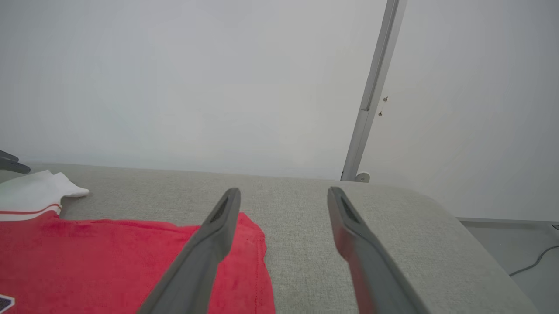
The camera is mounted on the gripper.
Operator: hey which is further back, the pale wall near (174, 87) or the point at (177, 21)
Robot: The pale wall near (174, 87)
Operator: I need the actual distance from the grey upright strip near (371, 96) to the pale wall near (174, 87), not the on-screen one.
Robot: Approx. 47.7 cm
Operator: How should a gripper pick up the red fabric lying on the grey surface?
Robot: Pinch a fold and lift gently
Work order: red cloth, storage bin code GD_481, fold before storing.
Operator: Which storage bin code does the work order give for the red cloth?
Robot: GD_481
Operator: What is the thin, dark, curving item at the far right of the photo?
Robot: A cable or cord
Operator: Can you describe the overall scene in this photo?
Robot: Two dark gripper fingers reach over a grey, speckled surface with a red cloth on the left and a white cloth with a red stripe beside it. Behind the surface is a plain pale wall with a grey strip running up it.
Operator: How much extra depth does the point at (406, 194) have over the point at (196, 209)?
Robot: Approx. 10.9 cm
